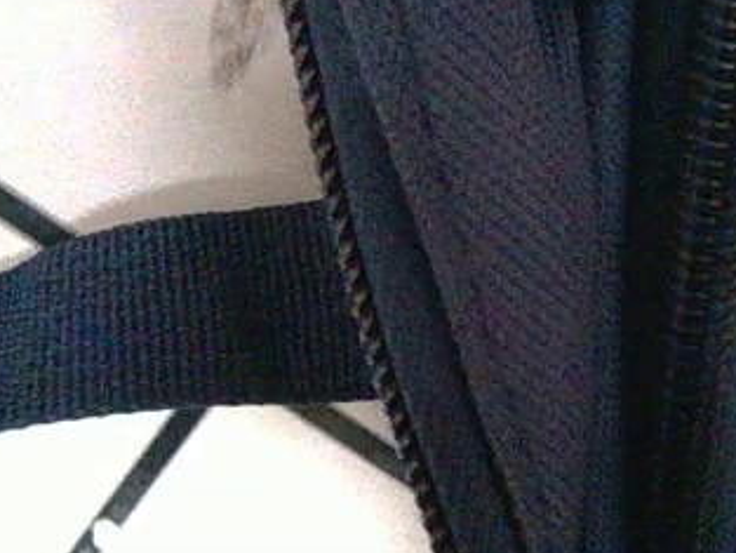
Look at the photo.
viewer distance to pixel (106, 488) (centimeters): 12.7
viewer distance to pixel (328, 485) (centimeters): 13.0
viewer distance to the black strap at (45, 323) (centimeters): 11.9
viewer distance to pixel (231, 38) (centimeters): 11.9
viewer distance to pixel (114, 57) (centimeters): 11.8
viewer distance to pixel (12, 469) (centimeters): 12.5
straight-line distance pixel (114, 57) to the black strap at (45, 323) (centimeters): 3.4
